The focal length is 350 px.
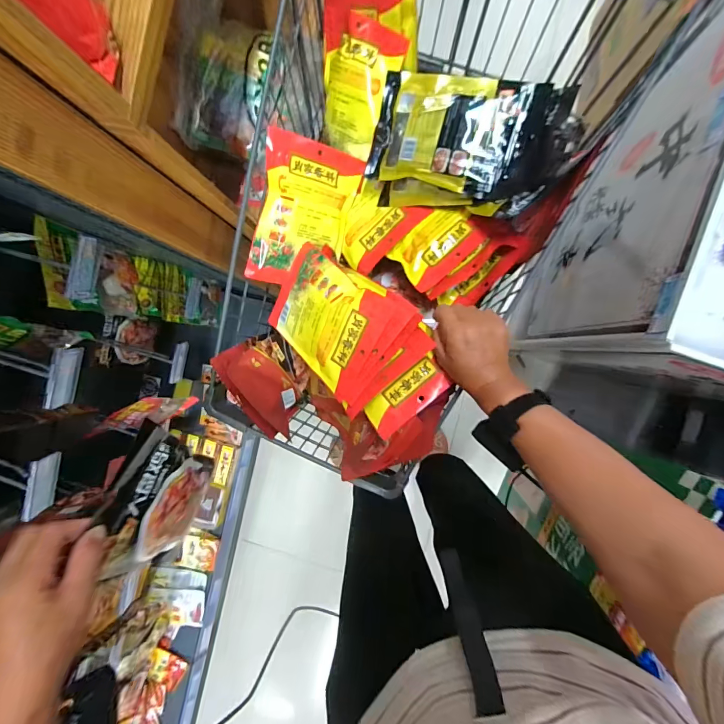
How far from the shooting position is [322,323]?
0.516 meters

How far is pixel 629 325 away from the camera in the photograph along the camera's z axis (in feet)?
1.782

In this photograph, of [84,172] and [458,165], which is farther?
[458,165]

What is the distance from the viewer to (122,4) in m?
0.325

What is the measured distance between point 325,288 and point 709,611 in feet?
1.545

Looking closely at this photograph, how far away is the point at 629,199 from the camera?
66.9cm

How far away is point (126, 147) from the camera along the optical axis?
0.384 m

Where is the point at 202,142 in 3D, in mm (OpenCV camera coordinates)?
(-304, -419, 640)

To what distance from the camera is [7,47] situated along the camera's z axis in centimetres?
25.8

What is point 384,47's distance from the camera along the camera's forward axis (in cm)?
49.5

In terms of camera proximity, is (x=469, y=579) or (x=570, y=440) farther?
(x=469, y=579)

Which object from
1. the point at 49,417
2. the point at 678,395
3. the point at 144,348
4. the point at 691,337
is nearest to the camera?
the point at 691,337

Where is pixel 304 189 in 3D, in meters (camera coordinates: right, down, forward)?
(-0.090, -0.266, 0.524)

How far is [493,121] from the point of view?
1.598ft

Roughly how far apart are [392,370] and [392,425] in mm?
83

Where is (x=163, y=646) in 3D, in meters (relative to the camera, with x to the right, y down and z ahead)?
(-0.646, 0.916, 1.135)

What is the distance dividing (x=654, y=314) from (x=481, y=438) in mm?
302

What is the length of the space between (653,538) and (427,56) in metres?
0.664

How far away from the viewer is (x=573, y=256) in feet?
2.808

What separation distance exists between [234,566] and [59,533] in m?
1.215

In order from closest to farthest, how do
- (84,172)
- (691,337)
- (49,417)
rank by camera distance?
(84,172)
(691,337)
(49,417)

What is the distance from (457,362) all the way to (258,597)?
1343 mm

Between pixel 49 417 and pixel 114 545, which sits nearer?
pixel 114 545
